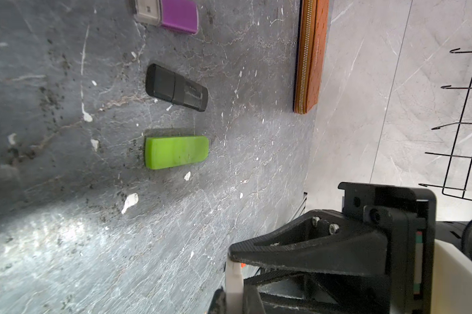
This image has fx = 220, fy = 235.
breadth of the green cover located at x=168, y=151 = 18mm.
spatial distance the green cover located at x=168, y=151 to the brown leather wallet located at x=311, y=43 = 322mm.
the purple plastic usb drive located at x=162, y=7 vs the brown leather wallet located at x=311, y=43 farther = The brown leather wallet.
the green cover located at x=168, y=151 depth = 142mm.
